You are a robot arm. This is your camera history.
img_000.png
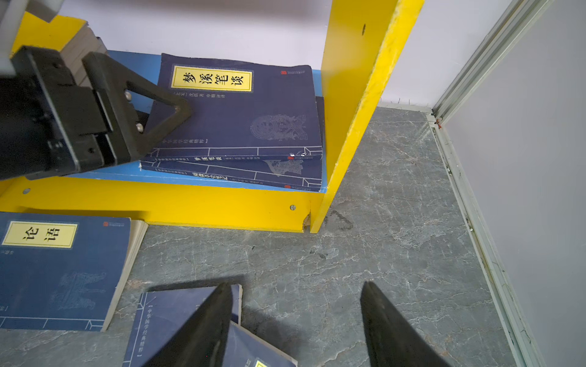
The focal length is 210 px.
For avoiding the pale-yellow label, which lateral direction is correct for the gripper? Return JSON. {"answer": "right"}
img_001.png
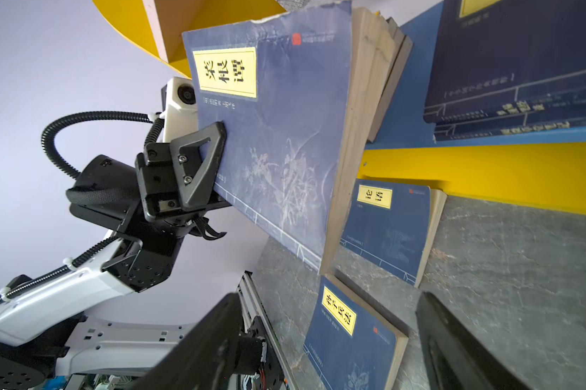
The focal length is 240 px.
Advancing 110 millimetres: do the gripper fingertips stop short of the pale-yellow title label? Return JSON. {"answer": true}
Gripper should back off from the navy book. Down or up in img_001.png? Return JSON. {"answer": "up"}
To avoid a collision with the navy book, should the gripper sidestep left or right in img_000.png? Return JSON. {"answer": "right"}
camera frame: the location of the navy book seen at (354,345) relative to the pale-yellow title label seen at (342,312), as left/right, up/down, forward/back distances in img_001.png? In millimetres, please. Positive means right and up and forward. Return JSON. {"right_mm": 15, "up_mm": -22, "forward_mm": -40}
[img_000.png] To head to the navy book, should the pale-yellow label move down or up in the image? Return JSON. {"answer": "down"}
